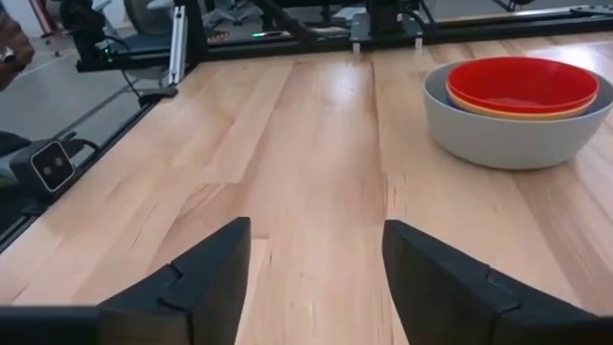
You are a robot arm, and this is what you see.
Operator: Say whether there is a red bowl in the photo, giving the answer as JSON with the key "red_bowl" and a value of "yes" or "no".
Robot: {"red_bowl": "yes"}
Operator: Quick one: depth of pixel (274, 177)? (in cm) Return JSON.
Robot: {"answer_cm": 38.5}
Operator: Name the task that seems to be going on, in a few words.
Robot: Stacking or nesting bowls
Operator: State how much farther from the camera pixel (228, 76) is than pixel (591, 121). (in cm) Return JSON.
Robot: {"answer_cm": 33.6}
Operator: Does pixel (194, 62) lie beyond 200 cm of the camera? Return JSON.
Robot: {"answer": false}
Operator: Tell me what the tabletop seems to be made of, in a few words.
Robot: Light-coloured wood
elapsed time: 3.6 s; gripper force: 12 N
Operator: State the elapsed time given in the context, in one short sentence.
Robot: The elapsed time is 3.6 s.
